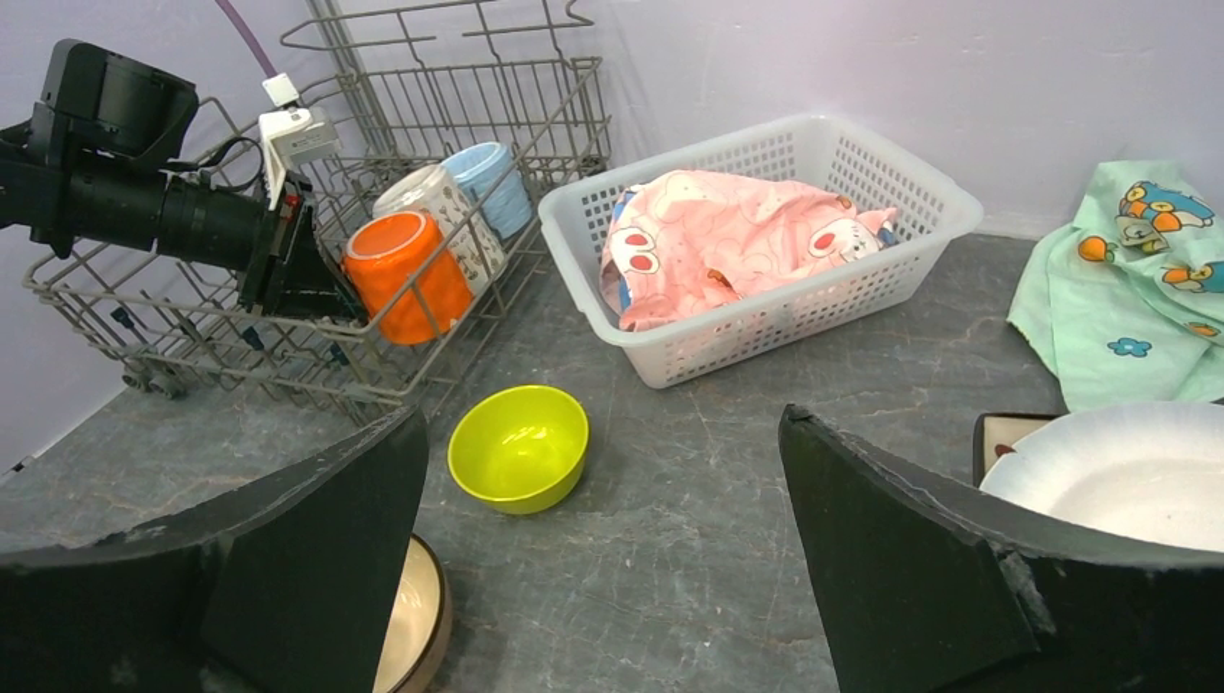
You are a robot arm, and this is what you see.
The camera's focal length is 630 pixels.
Question: I need to know whether the lime-green bowl at (516, 455) is too wide for fingers that open to 30 centimetres. Is it? Answer yes or no.
Answer: No.

Question: For the orange mug, the stationary target, which direction must the white plate at (1115, 469) be moved horizontally in the image?
Answer: Left.

Question: If you start at the lime-green bowl at (516, 455) and move toward the orange mug in the picture, do you go down or up?
Answer: Up.

Question: Imagine someone sliding the white plate at (1115, 469) over to the lime-green bowl at (516, 455). Right or left, in the image?
Answer: Left.

Question: depth check: moving the white plate at (1115, 469) to the lime-green bowl at (516, 455), does it go closer to the camera or farther from it?
Answer: Farther.

Question: To land on the orange mug, should the white plate at (1115, 469) move up or down on screen?
Answer: Up.

